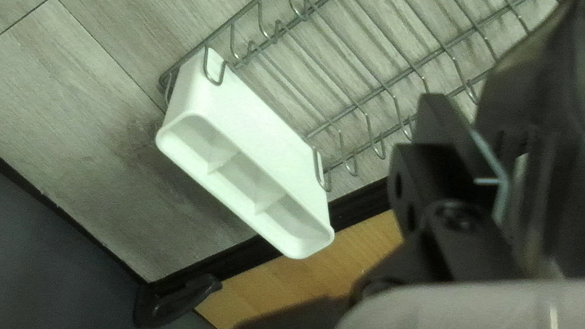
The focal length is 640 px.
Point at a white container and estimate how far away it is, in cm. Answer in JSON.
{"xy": [223, 137], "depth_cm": 43.0}
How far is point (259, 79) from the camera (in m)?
0.51
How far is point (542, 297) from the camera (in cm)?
7.9
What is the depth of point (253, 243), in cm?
63.5
